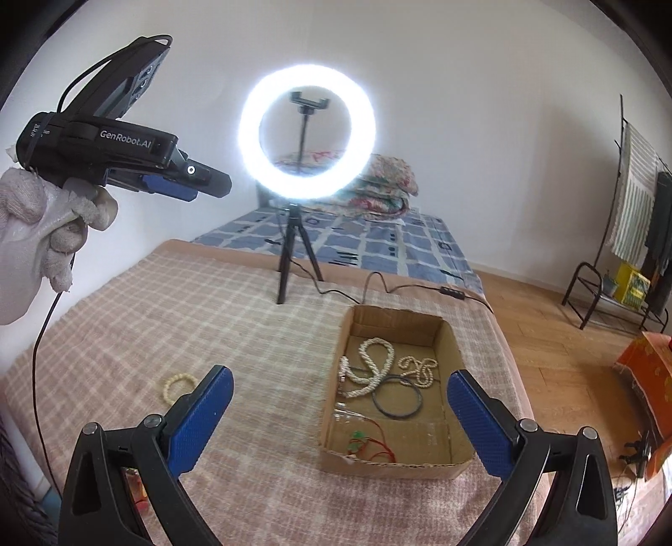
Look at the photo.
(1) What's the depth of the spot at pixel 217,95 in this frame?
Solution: Approximately 27.0 in.
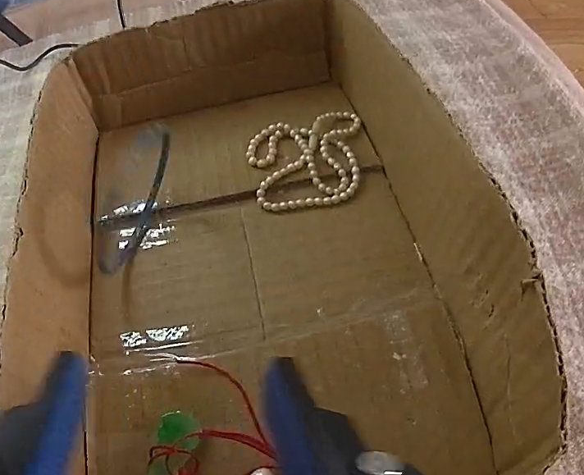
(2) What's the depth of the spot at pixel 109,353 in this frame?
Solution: Approximately 8.0 in.
